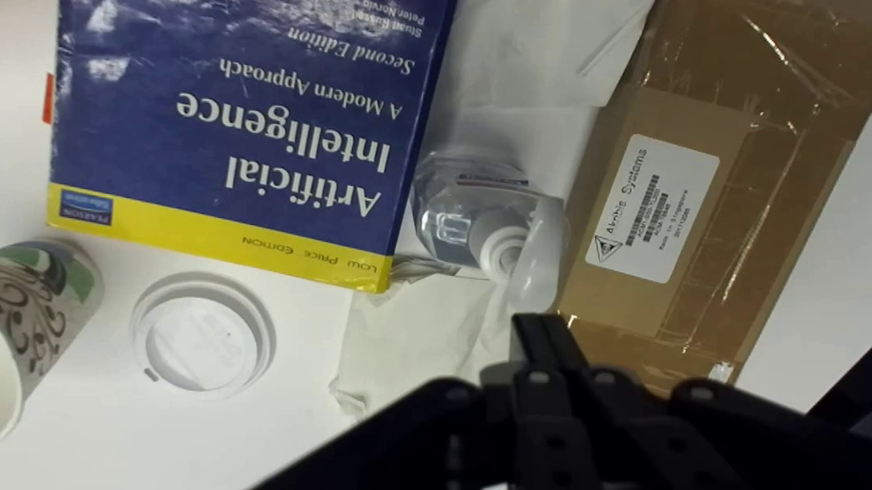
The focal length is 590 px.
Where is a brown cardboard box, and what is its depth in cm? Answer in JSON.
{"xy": [703, 232], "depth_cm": 33.9}
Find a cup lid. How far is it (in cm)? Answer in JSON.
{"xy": [203, 334], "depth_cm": 37.6}
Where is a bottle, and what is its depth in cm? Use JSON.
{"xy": [445, 219], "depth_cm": 27.8}
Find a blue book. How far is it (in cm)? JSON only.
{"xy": [233, 135], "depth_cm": 30.4}
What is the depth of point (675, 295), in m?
0.354
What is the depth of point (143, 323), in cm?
36.9
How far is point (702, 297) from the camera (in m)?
0.354
